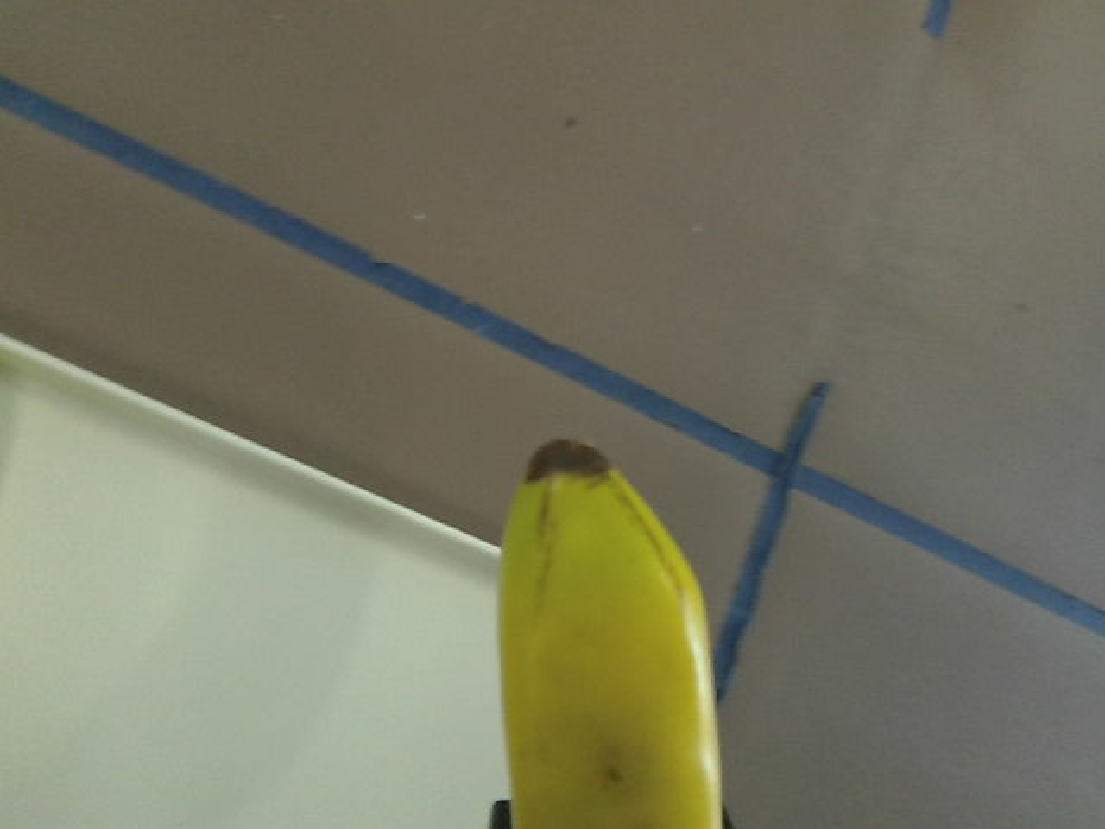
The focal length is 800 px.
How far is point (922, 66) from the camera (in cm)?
34.5
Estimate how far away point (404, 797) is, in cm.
25.9
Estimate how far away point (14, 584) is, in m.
0.239
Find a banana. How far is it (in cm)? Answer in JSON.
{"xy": [605, 643], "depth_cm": 12.1}
